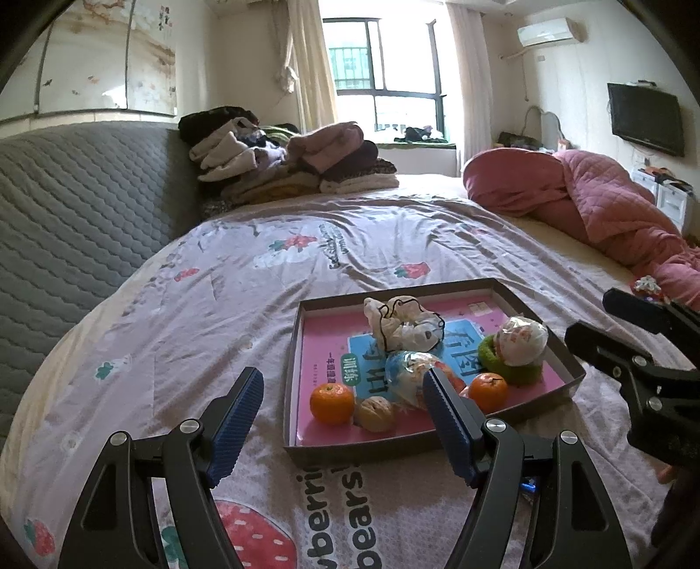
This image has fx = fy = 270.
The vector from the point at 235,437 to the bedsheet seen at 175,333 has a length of 36.6 centimetres.
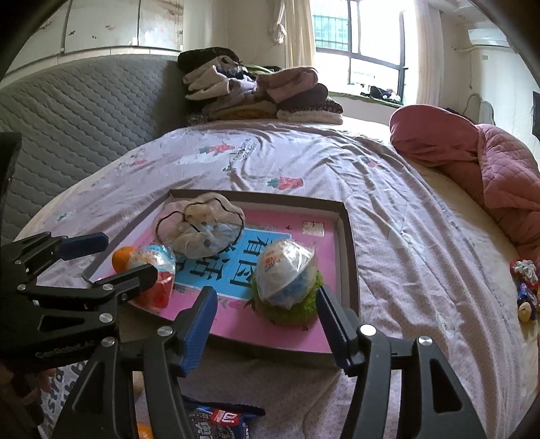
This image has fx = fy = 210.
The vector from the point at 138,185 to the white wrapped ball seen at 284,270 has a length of 45.8 centimetres.
